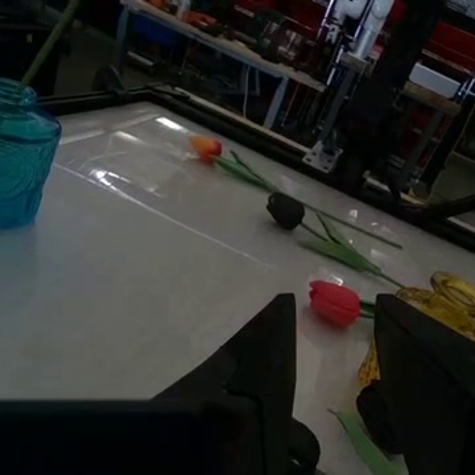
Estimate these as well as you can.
Query: Toward which side of the photo does the leaf seen at (352, 428) have to be moved to sit in line with the gripper? Answer in JSON.
Result: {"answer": "left"}
Query: What should the robot do to move the leaf seen at (352, 428) to where the red flower seen at (335, 301) is? Give the distances along the camera's left/right, up/down and forward/back. I need it in m. Count right and down and forward as positive. Answer in JSON.
Result: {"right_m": -0.004, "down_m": -0.071, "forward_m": 0.090}
